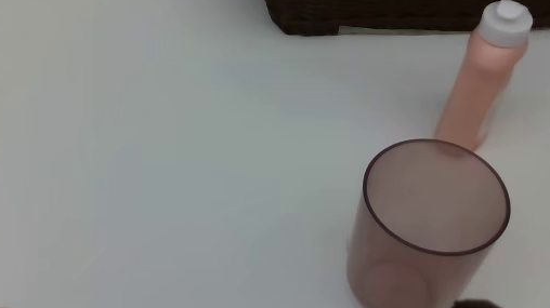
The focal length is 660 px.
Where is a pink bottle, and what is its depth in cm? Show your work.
Pixel: (484, 80)
Endpoints: (462, 63), (507, 85)
Size in pixels = sqrt((507 - 462)**2 + (85 - 63)**2) = 50 px
True size ~ 3.1 cm
Depth = focal length * true size / size in pixels = 660 * 3.1 / 50 = 40.9 cm
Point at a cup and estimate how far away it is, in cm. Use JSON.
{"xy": [429, 226], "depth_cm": 38.7}
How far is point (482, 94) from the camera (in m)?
0.419
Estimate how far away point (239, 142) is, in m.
0.477
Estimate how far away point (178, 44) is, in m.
0.548
